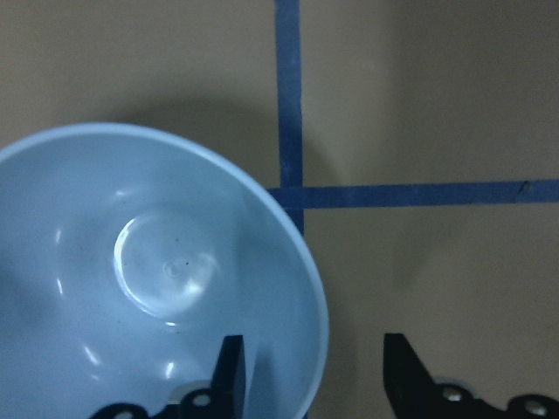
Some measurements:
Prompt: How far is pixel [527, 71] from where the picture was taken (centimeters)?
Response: It's roughly 16.8 cm from the lens.

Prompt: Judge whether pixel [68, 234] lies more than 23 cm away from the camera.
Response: no

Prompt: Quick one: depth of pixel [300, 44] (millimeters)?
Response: Depth: 166 mm.

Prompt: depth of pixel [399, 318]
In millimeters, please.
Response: The camera is 196 mm from pixel [399, 318].

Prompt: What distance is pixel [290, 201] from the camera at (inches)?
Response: Its depth is about 7.2 in.

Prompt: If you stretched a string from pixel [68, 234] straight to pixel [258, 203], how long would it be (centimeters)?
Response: Best guess: 8.3 cm.

